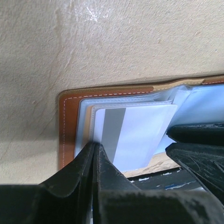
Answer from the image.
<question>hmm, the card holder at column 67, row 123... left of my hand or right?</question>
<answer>Left</answer>
